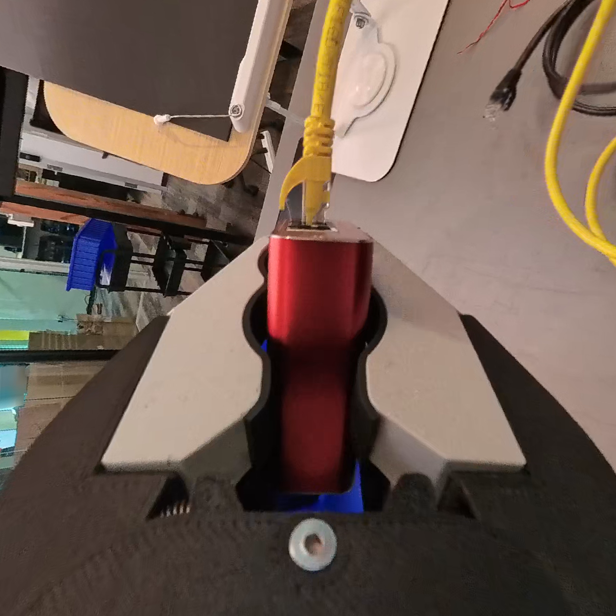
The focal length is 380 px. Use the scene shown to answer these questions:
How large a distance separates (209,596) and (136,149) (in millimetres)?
432

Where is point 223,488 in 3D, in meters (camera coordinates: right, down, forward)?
(-0.013, 0.027, 0.061)

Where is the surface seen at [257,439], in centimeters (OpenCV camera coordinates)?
(-0.9, 2.4, 7.5)

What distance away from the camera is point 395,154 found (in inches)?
16.22

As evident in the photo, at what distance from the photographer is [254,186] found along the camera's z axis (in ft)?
7.27

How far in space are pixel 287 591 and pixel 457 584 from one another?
0.02 meters

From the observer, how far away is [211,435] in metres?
0.07

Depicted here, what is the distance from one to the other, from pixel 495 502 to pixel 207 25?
42.2 cm

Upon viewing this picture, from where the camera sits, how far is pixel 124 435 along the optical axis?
0.227ft

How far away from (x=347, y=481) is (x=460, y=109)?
14.69 inches

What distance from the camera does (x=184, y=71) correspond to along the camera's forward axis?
0.36m

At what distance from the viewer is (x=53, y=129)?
76.05 inches

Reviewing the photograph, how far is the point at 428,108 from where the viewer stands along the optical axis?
38.2 cm

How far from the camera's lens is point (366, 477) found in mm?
86

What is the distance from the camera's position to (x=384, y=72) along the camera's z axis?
42.2 cm

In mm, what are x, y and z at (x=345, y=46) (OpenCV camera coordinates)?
(52, -358, 494)
